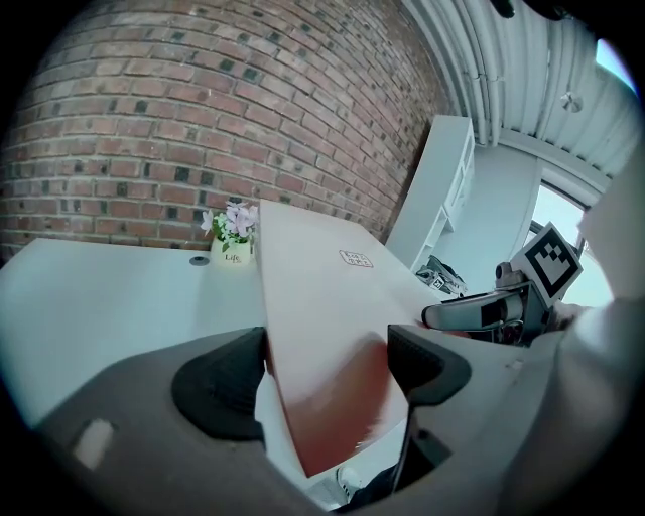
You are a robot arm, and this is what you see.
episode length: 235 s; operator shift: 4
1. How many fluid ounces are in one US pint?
There are 16 US fluid ounces in one US pint.
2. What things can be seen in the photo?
There is a brick wall, a white table, a flower pot with pink and white flowers, a pale flat object, a white cabinet, a window and a second device with a black and white square marker.
3. From where this photo was taken, how far away is the spot at <324, 301>, in mm? Digits only.
99
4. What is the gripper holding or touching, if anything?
A large, flat, pale panel-like object is between the gripper's black fingers.
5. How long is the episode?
235 s
6. Compute the depth of pixel <436, 172> in camera coordinates. (in mm) Digits only.
750
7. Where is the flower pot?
The flower pot is on the white table, in front of the brick wall.
